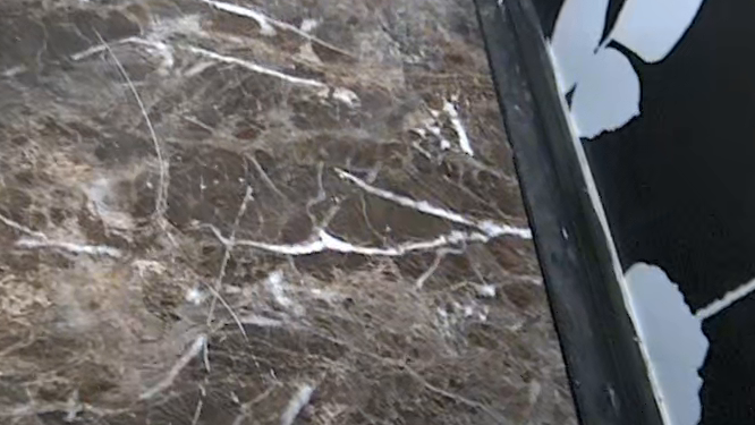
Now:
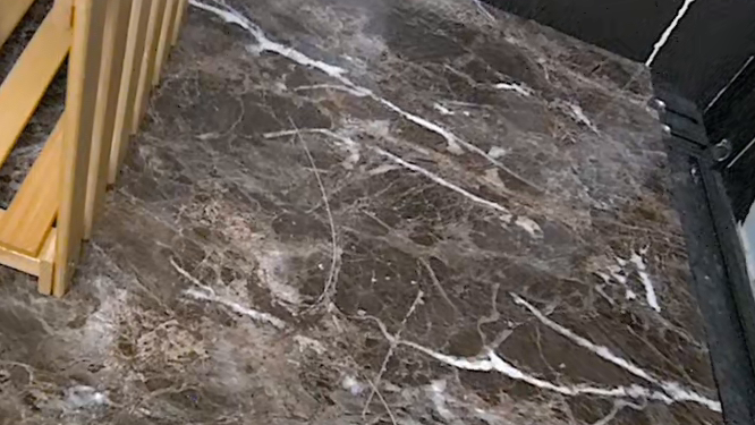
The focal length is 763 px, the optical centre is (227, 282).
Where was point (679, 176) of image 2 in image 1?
[486, 10]
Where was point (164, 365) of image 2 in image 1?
[9, 322]
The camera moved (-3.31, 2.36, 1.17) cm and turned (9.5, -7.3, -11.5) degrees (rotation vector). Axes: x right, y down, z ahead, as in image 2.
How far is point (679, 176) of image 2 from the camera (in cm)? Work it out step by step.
Match in image 1: (486, 10)
Lens distortion: small, but non-square pixels can throw off triangulation
Estimated depth ~ 53.8 cm
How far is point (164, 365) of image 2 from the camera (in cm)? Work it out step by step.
Match in image 1: (9, 322)
Lens distortion: small
Without the rotation = (9, 322) rotated by (-9.5, 7.3, 11.5) degrees = (92, 413)
Shift in x = 92 - 164 = -72 px
Pixels from centre = 92 - 227 = -135 px
Depth = (focal length * move right - pixels from centre * move ahead) / shift = (763 * (-3.31) - (-135) * 1.17) / (-72) = (-2525.53 - (-157.95)) / (-72) = -2367.58 / (-72) = 32.9 cm
